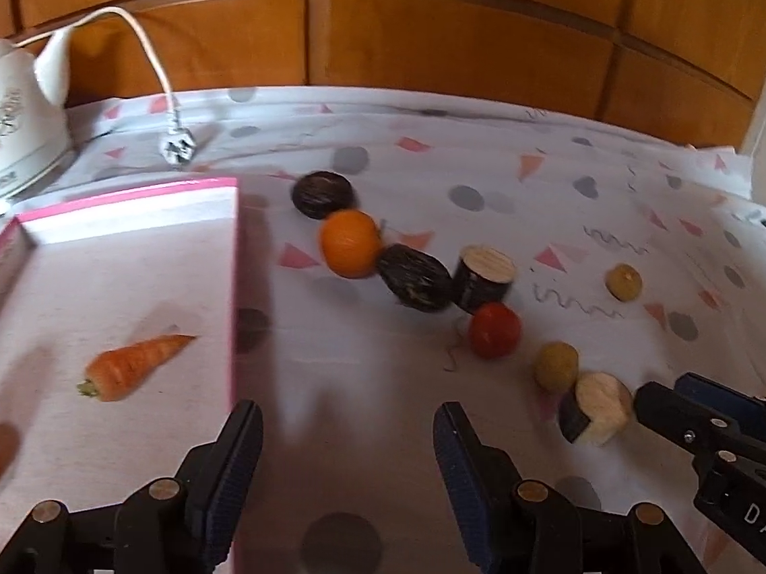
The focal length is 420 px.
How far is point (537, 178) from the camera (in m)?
0.34
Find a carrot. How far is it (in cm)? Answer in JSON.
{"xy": [115, 373], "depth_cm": 16.4}
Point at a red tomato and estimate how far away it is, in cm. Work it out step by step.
Location: (493, 324)
Endpoints: (494, 302), (494, 358)
Size in pixels = 358 - 302 = 56 px
True size ≈ 2.9 cm
Distance = focal length · true size / size in pixels = 420 · 2.9 / 56 = 21.8 cm
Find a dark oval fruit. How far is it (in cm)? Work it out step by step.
Location: (415, 276)
Endpoints: (376, 263), (451, 294)
Size in pixels = √((451 - 376)² + (294 - 263)²) = 81 px
True size ≈ 4.3 cm
Distance = focal length · true size / size in pixels = 420 · 4.3 / 81 = 22.3 cm
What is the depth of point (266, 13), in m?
0.37
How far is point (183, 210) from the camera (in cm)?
26.5
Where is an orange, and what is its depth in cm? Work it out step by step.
Location: (351, 245)
Endpoints: (350, 209), (350, 277)
Size in pixels = 277 - 209 = 68 px
True size ≈ 3.9 cm
Distance = focal length · true size / size in pixels = 420 · 3.9 / 68 = 24.1 cm
